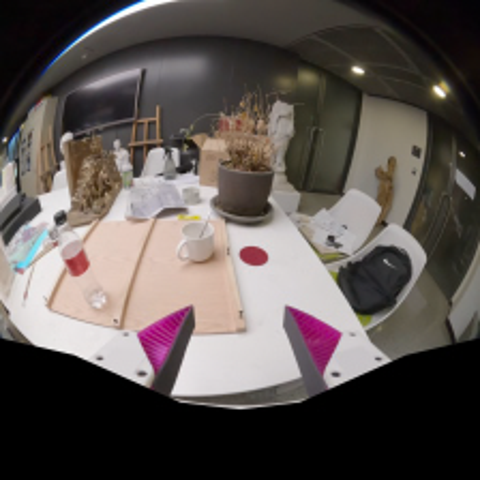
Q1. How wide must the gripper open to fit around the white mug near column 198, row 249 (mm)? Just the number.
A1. 79

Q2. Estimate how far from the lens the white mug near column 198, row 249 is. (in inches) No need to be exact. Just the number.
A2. 19

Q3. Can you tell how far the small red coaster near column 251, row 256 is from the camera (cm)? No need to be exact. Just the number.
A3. 57

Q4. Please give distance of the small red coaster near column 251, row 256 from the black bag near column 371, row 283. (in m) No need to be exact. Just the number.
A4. 0.67

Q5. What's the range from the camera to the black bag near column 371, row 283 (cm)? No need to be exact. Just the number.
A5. 75

